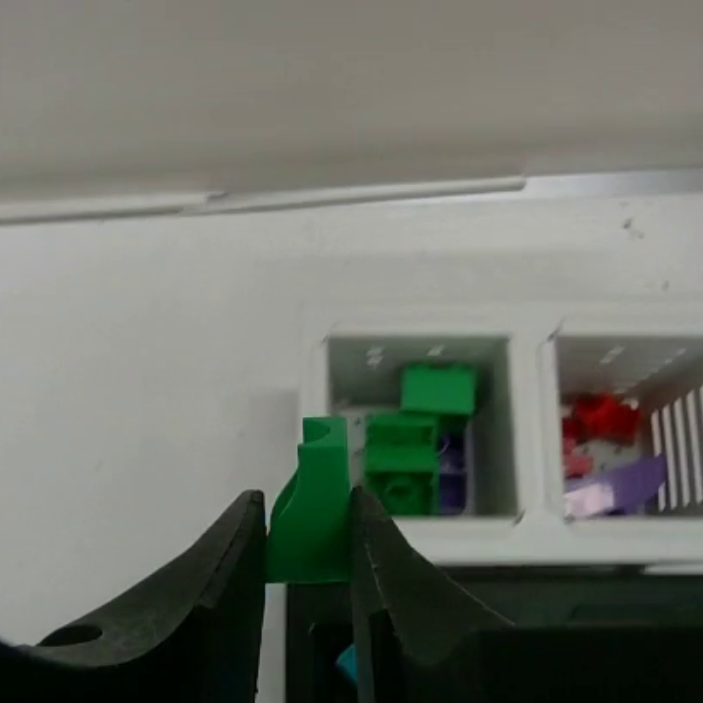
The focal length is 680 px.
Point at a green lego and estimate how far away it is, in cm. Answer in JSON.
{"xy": [435, 389], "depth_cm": 29.8}
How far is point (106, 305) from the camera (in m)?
0.426
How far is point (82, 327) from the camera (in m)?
0.423
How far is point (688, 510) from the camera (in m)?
0.309
